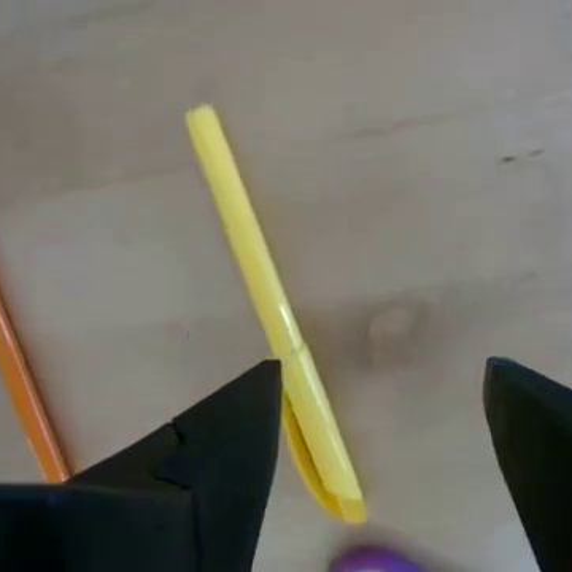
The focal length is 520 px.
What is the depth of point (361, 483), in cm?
17.3
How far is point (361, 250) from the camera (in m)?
0.155
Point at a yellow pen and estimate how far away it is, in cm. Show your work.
Position in the image: (321, 459)
Endpoints: (194, 110), (344, 521)
Span in pixels = √((344 − 194)² + (521 − 110)²) = 438 px
Actual span ≈ 14.1 cm
Depth = focal length × actual span / span in pixels = 520 × 14.1 / 438 = 16.7 cm
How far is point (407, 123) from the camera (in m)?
0.146
